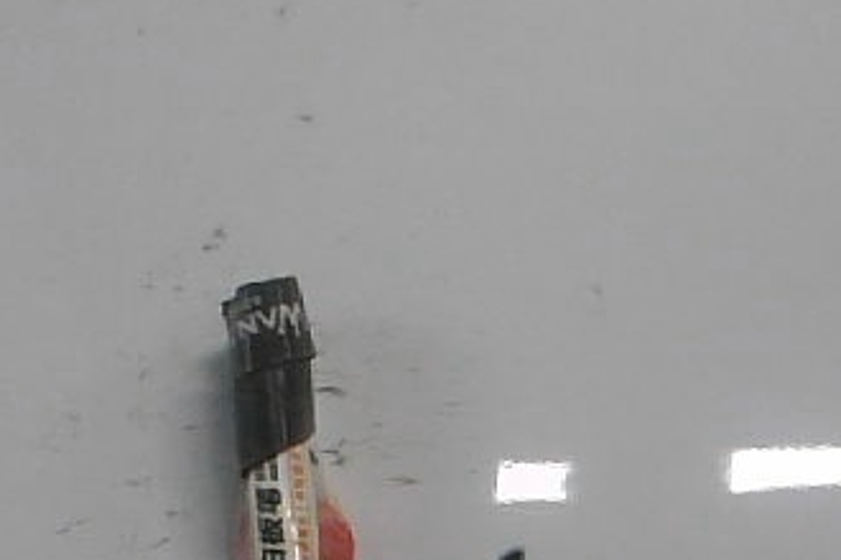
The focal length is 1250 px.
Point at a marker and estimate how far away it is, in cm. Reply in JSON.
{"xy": [268, 327], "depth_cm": 29.9}
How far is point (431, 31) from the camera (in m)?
0.339
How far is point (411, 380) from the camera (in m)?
0.330
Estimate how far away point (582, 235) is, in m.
0.336
